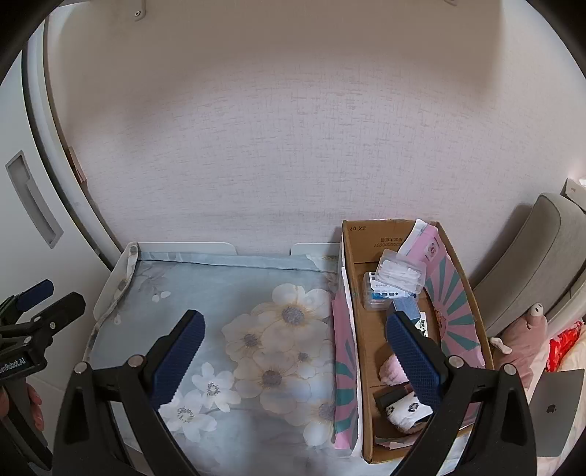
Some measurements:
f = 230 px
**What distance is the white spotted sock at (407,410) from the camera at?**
About 19.4 cm from the camera.

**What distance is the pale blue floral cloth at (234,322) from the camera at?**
About 33.7 cm from the camera.

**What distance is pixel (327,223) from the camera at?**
About 35.5 cm from the camera.

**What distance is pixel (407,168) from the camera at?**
About 27.2 cm from the camera.

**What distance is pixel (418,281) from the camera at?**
About 31.2 cm from the camera.

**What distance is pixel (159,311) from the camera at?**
About 35.1 cm from the camera.

